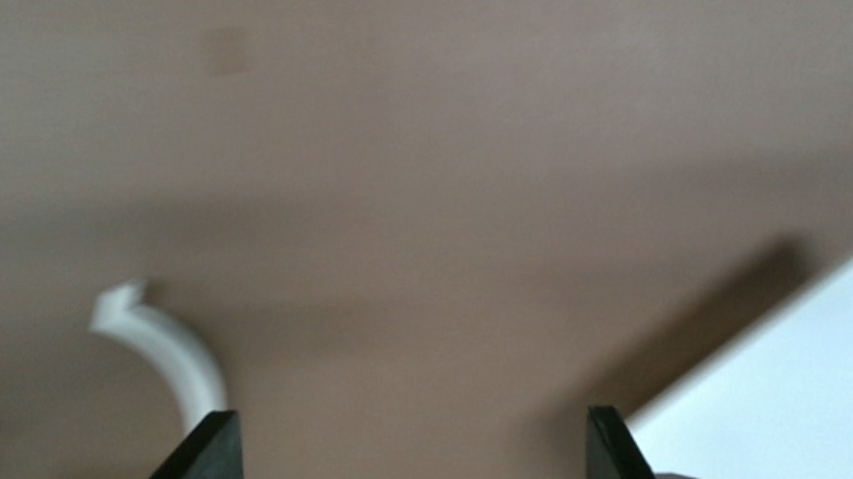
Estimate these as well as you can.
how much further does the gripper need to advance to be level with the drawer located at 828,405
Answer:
approximately 28.3cm
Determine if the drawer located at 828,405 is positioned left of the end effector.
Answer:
no
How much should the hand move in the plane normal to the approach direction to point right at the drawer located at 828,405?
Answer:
30.4cm to the right, 12.5cm down
